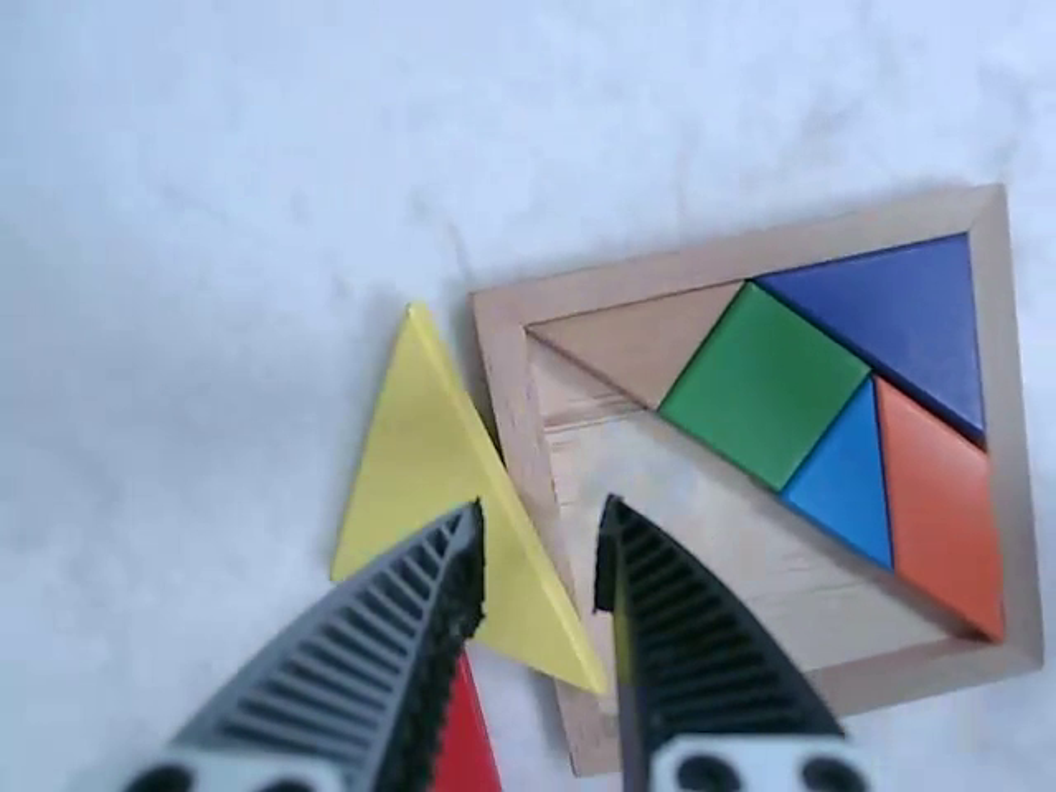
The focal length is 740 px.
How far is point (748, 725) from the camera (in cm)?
8.3
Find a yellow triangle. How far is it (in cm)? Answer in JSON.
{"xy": [438, 479], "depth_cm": 16.7}
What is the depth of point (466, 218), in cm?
16.5
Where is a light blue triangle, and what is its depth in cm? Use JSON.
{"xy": [842, 479], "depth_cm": 16.8}
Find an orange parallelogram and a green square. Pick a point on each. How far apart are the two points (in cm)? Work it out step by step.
Orange parallelogram: pixel (941, 504), depth ≈ 17.1 cm
Green square: pixel (763, 385), depth ≈ 16.4 cm
Difference in the image plane ≈ 5.0 cm
Depth difference = 17.1 − 16.4 = 0.7 cm
Straight-line distance = √(difference in the image plane² + depth difference²) = √(5.0² + 0.7²) = 5.0 cm
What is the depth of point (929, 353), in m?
0.165
